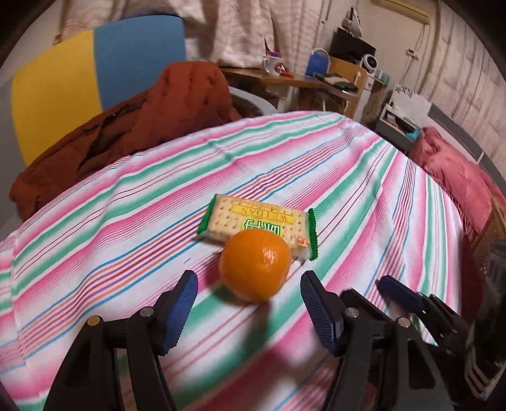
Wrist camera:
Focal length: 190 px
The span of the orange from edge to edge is 4.6cm.
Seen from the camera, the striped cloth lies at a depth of 15.0cm.
